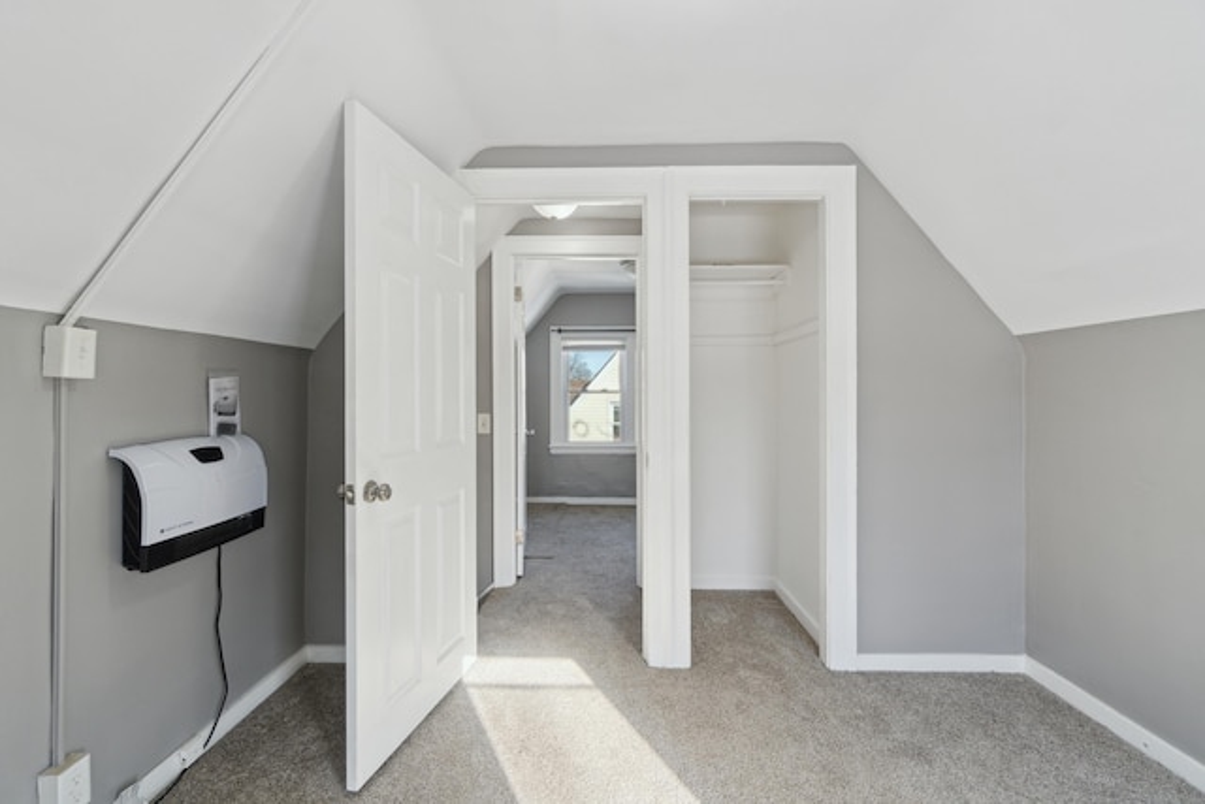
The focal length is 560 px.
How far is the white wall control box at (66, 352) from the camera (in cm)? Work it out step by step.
Edges: (42, 352), (96, 352)
Physical size ≈ 12.2 cm
Size in the image = 96 - 42 = 54 px
Depth = focal length × physical size / size in the image = 560 × 12.2 / 54 = 126.5 cm
